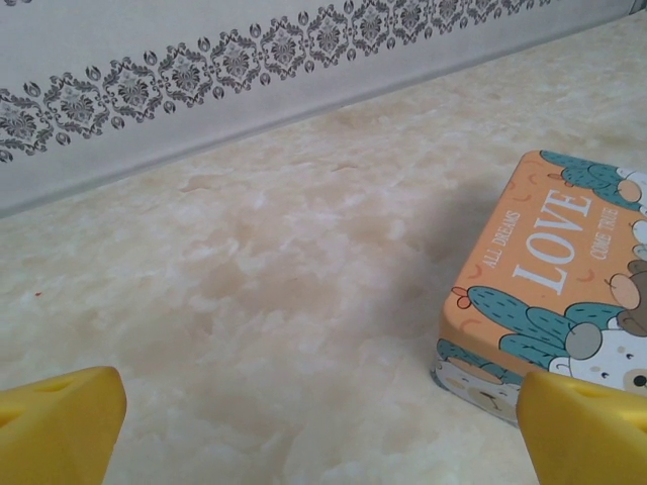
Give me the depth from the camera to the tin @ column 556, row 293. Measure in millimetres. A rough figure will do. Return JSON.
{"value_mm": 204}
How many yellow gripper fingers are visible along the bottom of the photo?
Two
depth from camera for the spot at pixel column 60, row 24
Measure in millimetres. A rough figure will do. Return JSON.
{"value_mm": 373}
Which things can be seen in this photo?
An orange decorated box, yellow gripper fingers, a cream marbled surface and a pale wall with a dark patterned border.
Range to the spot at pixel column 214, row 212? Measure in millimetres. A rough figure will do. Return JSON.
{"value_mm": 388}
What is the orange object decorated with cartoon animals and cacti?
A tin box
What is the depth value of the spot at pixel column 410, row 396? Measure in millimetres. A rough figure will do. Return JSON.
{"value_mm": 247}
